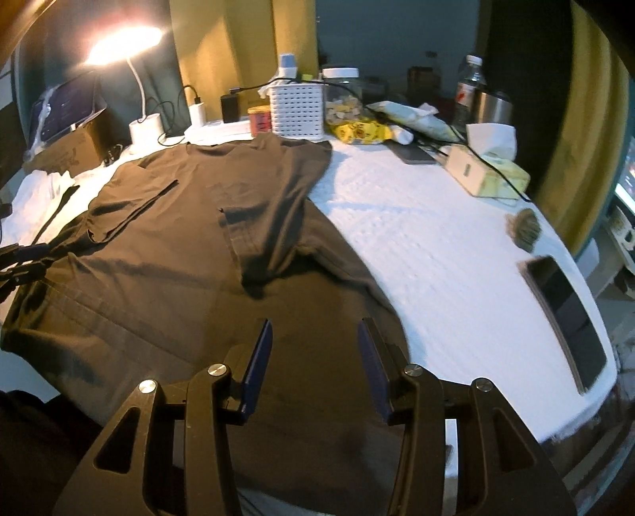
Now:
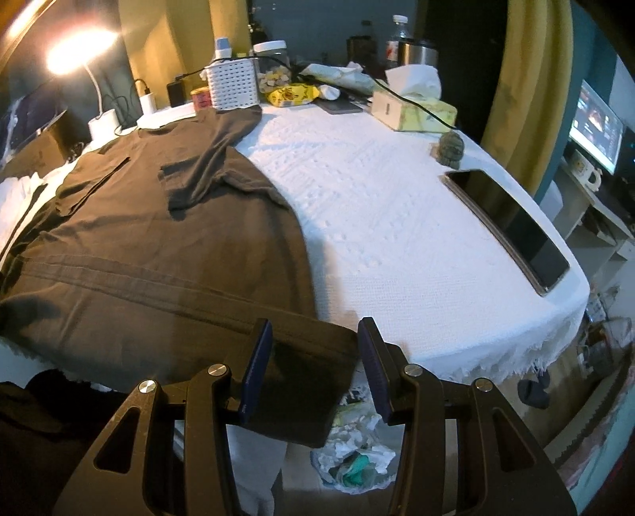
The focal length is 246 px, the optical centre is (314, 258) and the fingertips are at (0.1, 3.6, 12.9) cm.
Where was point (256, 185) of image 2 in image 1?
[354, 273]
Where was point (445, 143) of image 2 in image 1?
[525, 226]
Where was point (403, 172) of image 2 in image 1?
[488, 260]
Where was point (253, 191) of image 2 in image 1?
[350, 281]
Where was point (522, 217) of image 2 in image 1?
[577, 310]
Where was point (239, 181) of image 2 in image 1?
[334, 265]
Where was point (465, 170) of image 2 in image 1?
[539, 257]
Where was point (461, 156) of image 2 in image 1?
[536, 239]
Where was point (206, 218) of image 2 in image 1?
[291, 306]
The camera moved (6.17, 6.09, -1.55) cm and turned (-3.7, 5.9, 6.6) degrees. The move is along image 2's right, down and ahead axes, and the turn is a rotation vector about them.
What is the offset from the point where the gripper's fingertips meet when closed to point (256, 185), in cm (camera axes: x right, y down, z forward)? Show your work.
Same point in image 1: (354, 273)
Lens distortion: small
With the camera's turn undone = (354, 273) rotated by (3.7, -5.9, -6.6) degrees = (329, 254)
Disparity in x = 329 - 256 = 73 px
Pixels from centre = 329 - 314 = 15 px
Depth = (focal length * move right - pixels from centre * move ahead) / disparity = (246 * 6.17 - 15 * (-1.55)) / 73 = (1517.82 - (-23.25)) / 73 = 1541.07 / 73 = 21.1 cm
Right of the camera: about -5.2 cm
Down from the camera: about -6.7 cm
From the fingertips = (right, down, depth) - fingertips = (-5.2, -6.7, 21.1) - (0.1, 3.6, 12.9) = (-5.3, -10.3, 8.2) cm
Between the fingers? no
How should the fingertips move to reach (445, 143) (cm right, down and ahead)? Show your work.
Same point in image 1: (525, 226)
Lens distortion: too large to triangulate
Depth: about 24.4 cm
Right of the camera: about 16.0 cm
Down from the camera: about -14.0 cm
From the fingertips = (right, down, depth) - fingertips = (16.0, -14.0, 24.4) - (0.1, 3.6, 12.9) = (15.9, -17.6, 11.5) cm
Between the fingers? no
